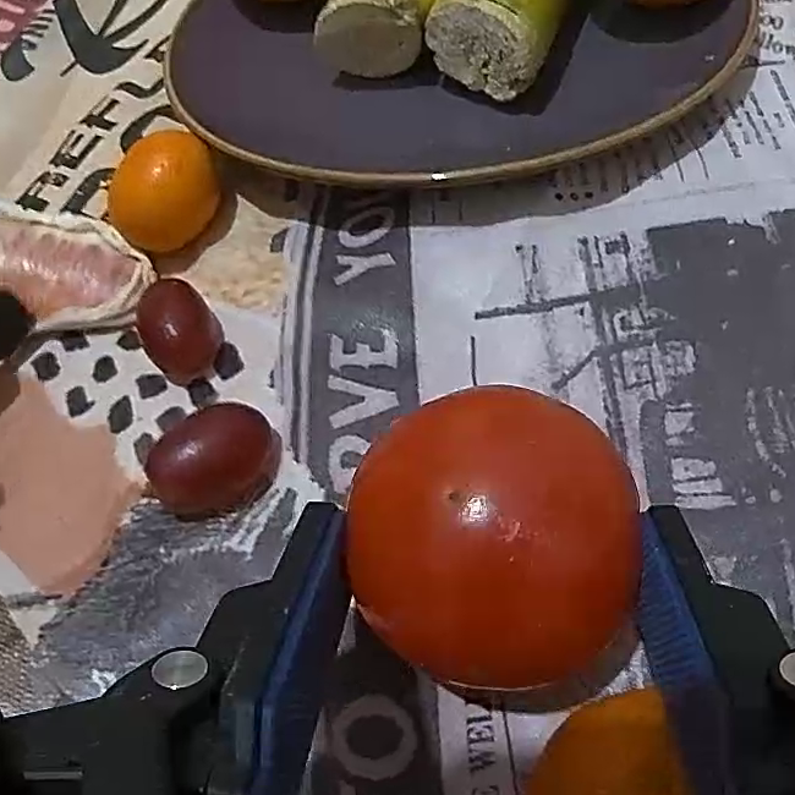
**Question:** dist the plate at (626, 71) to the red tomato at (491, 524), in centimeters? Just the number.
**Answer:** 15.7

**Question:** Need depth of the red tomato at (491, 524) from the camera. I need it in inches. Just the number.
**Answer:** 3.9

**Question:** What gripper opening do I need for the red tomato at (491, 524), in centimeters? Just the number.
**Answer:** 4.3

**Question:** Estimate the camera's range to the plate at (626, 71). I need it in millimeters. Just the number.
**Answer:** 210

